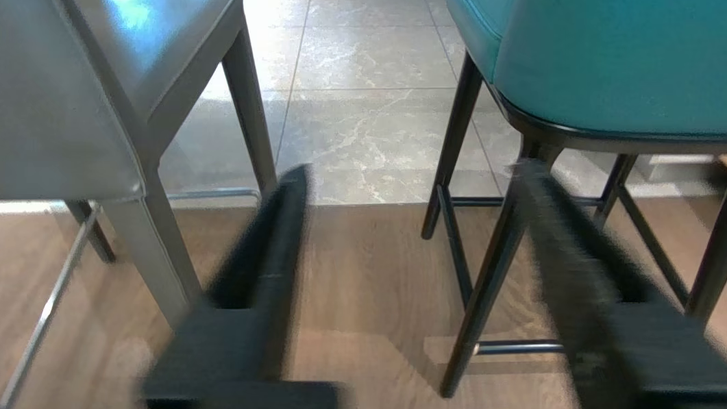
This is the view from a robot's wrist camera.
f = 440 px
Depth order question: does the grey stool near (15,78) come after pixel (665,201) going away from the camera? -> no
depth from camera for the teal stool near (652,38) -> around 32cm
I want to know how far pixel (599,98) is from the camera. -> around 37cm
How far is pixel (586,59) from where the picture was taken? -> around 35cm
